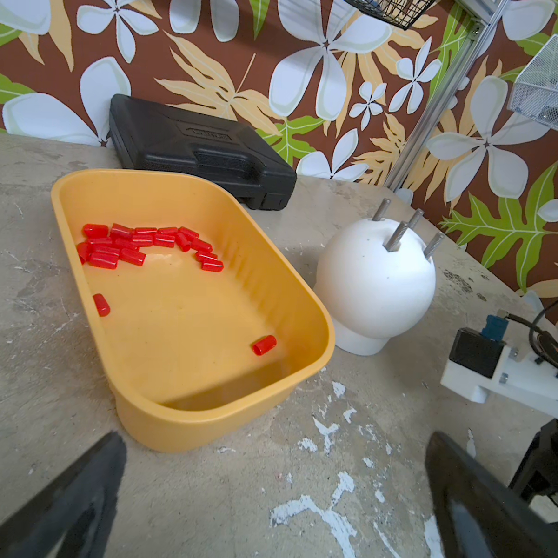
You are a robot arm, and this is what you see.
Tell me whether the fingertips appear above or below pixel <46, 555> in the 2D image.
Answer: Above
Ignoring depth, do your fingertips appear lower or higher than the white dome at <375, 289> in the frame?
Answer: Lower
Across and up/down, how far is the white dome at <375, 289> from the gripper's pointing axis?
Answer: 8.5 centimeters right, 4.8 centimeters down
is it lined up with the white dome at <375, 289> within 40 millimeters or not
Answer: Nope
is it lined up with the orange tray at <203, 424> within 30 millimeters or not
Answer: Nope
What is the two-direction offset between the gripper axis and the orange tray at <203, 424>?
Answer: 3.9 centimeters left, 4.8 centimeters down
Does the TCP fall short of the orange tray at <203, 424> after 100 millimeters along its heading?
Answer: Nope
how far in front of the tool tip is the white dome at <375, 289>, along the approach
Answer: About 17.9 centimeters
